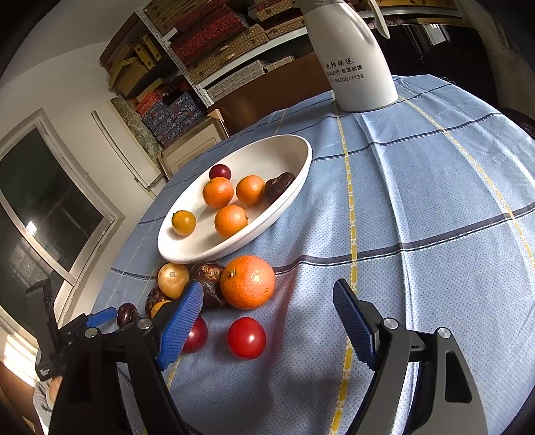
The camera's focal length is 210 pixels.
- Estimate the large orange @ (247,278)'s real width, not how big it looks in the image. Report lengths in m. Just the number.
= 0.042
- Could you figure out which of the red fruit @ (246,337) and the white oval dish is farther away?
= white oval dish
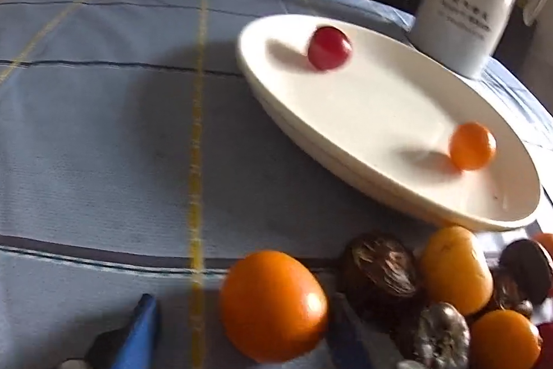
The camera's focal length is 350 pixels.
- Estimate the orange @ (272,301)'s real width, not how big it looks in the image. Report lengths in m. Just the number.
= 0.035
- Could you figure out which of the orange @ (272,301) and the red fruit @ (328,45) is farther away?
= red fruit
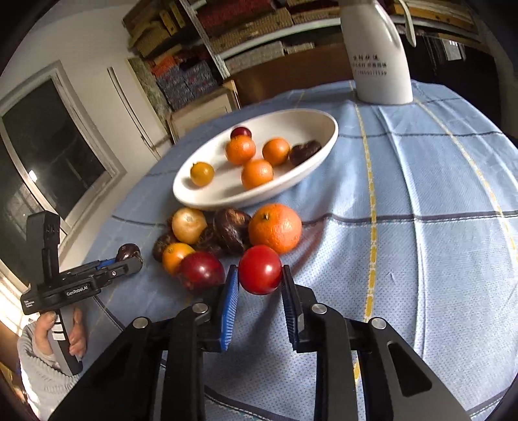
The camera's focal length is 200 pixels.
- Estimate the red fruit @ (259,268)'s real width, not how big it looks in the image. Report lengths in m. Just the number.
= 0.026
- Could you figure out which of the red fruit @ (259,268) and the large orange @ (275,225) is farther away?
= large orange
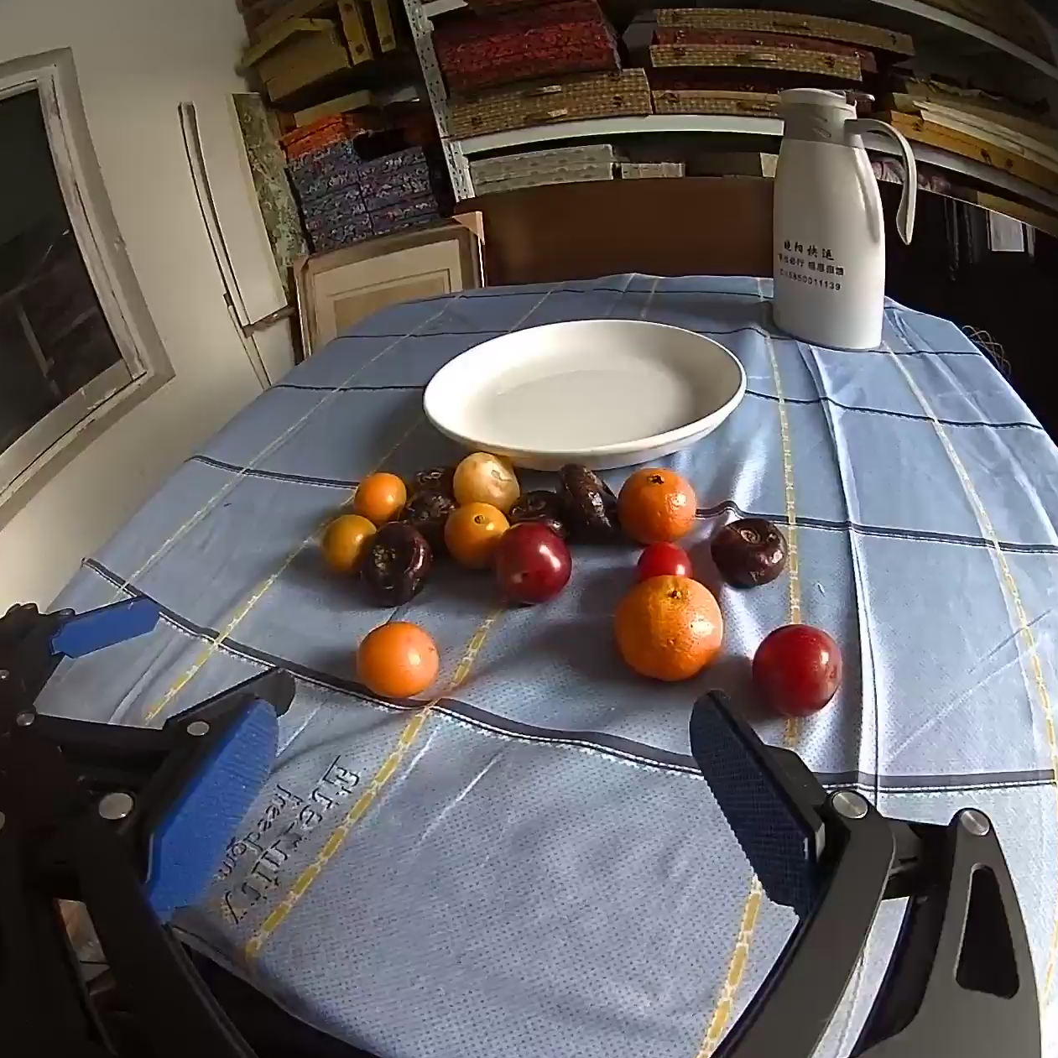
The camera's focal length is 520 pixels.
- Estimate the dark fruit @ (396,560)'s real width, not how big it looks in the image. Report lengths in m. Just the number.
= 0.042
- Could you figure out which of the orange @ (666,625) and the white plate is farther away?
= white plate
